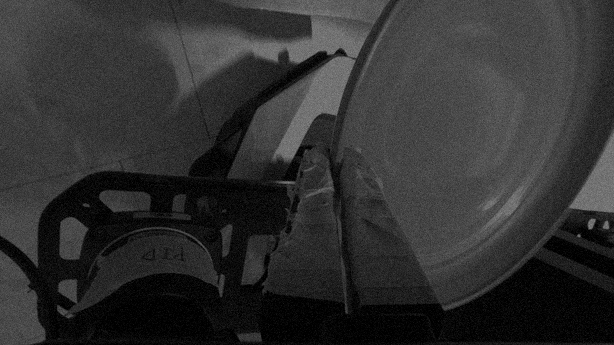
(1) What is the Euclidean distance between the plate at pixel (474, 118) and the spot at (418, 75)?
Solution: approximately 0.051 m
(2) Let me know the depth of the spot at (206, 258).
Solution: approximately 0.252 m
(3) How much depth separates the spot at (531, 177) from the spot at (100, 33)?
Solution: approximately 0.357 m
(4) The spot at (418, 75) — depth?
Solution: approximately 0.159 m
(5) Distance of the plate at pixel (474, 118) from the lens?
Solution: approximately 0.184 m
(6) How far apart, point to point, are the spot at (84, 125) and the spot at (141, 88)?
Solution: approximately 0.129 m
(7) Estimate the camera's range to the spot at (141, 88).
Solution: approximately 0.621 m
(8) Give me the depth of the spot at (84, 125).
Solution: approximately 0.609 m
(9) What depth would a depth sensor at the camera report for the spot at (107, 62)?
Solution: approximately 0.588 m
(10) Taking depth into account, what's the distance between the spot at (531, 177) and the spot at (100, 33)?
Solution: approximately 0.676 m
